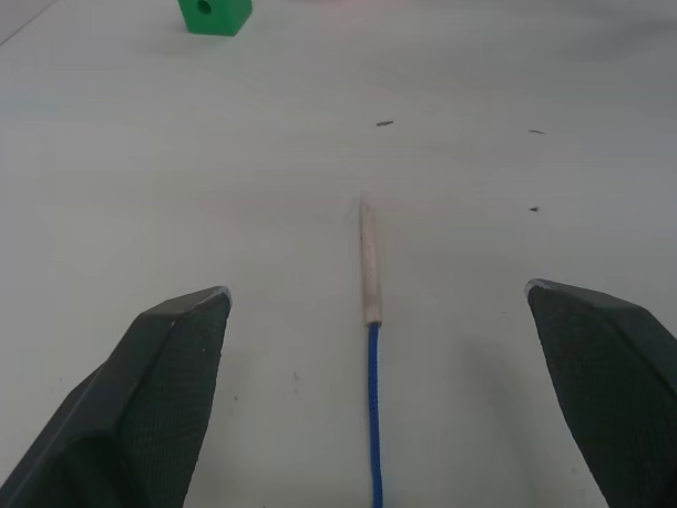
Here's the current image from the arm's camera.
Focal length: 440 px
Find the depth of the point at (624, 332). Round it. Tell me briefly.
Depth: 3 in.

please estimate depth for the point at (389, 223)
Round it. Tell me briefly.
Approximately 6 in.

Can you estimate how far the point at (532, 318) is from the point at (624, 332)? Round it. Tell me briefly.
I get 2 in.

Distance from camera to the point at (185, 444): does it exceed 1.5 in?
Yes

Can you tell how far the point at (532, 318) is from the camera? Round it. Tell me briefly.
5 in from the camera.

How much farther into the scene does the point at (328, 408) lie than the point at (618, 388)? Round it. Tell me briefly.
Approximately 2 in.

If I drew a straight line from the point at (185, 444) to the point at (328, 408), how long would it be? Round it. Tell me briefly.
Best guess: 2 in.

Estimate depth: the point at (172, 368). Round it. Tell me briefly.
It's 3 in away.

